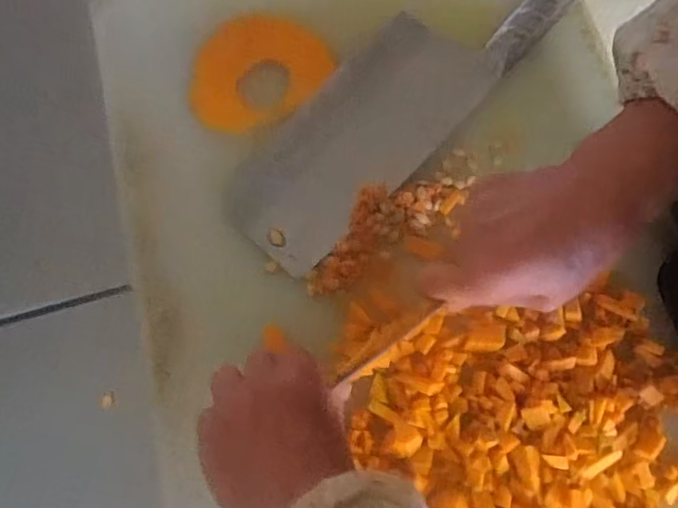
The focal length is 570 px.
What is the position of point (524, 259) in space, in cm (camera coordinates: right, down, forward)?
(9.1, 0.3, 28.4)

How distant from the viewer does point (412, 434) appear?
13.56 inches

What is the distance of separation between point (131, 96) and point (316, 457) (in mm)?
298

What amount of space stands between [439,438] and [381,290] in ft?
0.317

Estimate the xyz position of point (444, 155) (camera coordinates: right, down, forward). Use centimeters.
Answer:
(7.4, -6.9, 40.4)

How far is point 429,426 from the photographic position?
34.2 cm

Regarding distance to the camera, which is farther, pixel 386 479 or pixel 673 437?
pixel 673 437

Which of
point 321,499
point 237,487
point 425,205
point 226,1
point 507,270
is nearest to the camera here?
point 321,499

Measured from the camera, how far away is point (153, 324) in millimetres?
362

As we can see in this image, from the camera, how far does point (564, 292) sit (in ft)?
0.967

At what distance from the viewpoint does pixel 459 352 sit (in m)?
0.365

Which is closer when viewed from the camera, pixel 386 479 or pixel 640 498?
pixel 386 479

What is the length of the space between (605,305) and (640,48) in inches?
6.77

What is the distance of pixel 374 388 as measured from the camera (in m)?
0.355

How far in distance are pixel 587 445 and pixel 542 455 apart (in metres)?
0.029

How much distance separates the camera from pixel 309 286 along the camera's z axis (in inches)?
14.83

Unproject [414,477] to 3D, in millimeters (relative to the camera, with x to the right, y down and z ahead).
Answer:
(45, 132, 338)

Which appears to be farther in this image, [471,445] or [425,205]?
[425,205]

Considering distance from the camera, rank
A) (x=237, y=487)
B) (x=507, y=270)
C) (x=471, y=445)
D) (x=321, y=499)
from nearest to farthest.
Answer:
1. (x=321, y=499)
2. (x=237, y=487)
3. (x=507, y=270)
4. (x=471, y=445)

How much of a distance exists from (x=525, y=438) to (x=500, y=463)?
22 millimetres

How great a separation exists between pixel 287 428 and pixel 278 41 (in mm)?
287

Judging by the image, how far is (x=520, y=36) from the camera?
0.412 metres

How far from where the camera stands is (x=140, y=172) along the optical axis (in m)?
0.396
